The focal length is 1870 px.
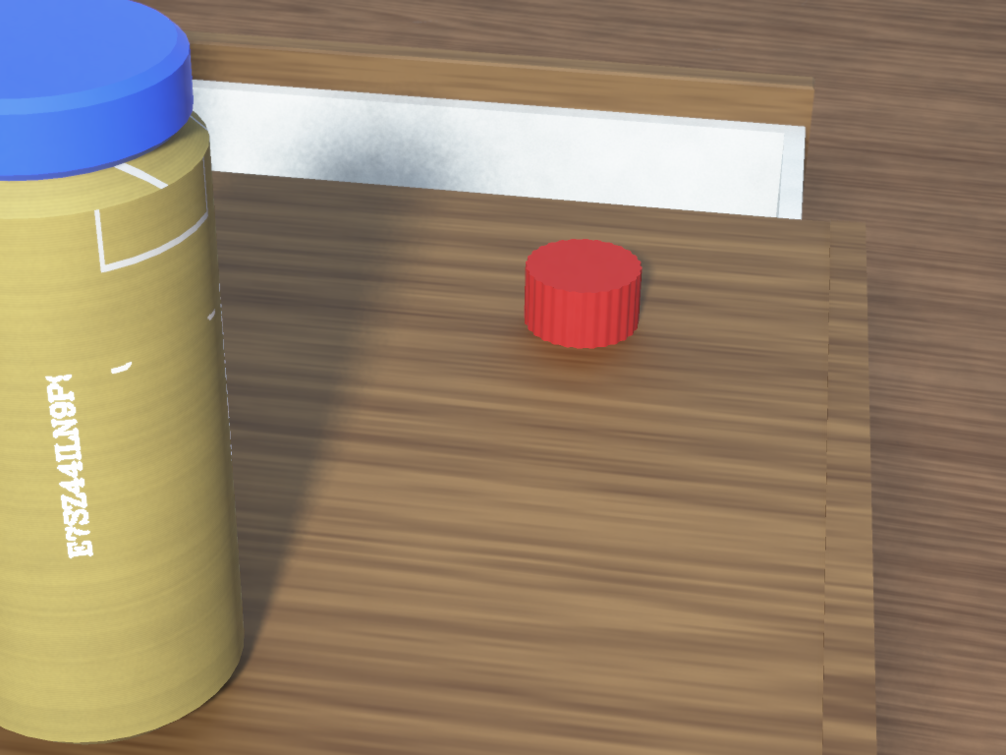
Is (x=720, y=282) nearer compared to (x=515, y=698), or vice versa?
(x=515, y=698)

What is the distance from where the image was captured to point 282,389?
1.669 ft

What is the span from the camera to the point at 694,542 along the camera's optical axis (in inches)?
17.80

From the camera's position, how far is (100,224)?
1.062 ft

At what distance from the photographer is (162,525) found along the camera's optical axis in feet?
1.19

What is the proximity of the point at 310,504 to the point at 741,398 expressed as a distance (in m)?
0.12

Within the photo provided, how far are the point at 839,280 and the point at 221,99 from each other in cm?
30.6

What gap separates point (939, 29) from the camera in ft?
6.43

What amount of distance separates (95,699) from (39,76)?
128 millimetres

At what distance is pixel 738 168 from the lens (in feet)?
2.45

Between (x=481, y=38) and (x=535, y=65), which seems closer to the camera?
(x=535, y=65)

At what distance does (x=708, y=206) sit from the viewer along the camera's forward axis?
757 millimetres

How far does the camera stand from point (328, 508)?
1.514ft

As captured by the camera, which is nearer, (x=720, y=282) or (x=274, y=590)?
(x=274, y=590)

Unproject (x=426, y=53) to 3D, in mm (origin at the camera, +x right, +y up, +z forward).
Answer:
(-31, 131, 757)

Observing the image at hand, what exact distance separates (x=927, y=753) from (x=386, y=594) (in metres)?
0.66

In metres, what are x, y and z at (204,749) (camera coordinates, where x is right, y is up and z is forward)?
(-0.062, -0.077, 0.387)

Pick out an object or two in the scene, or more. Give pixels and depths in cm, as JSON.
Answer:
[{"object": "cap", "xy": [583, 293], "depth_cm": 52.1}]
